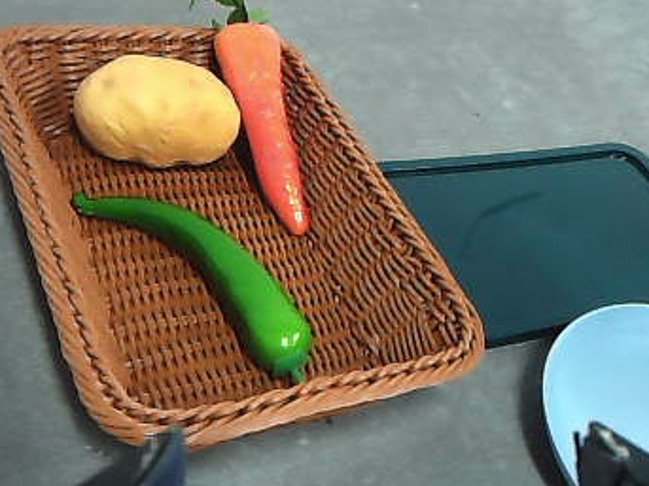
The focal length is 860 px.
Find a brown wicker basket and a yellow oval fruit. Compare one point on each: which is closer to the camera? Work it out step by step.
Brown wicker basket: pixel (154, 354), depth ≈ 42.2 cm
Yellow oval fruit: pixel (157, 110), depth ≈ 47.7 cm
Compare the depths: 42.2 < 47.7
Closer to the camera: brown wicker basket
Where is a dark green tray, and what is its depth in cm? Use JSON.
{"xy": [557, 233], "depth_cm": 60.6}
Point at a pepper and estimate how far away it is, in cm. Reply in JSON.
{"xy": [271, 328], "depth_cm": 41.8}
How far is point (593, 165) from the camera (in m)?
0.681
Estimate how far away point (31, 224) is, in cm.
39.2
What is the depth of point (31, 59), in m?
0.490
